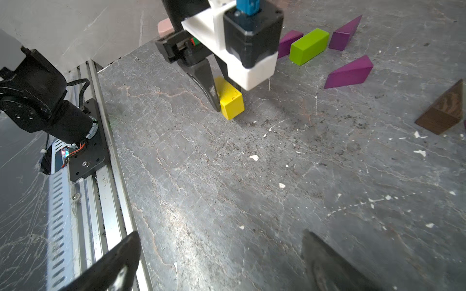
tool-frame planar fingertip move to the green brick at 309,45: Right: 146 mm, then up: 106 mm.
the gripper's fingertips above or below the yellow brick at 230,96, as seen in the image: Below.
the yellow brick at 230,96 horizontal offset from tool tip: Right: 6 mm.
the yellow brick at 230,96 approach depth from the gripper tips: 163 mm.
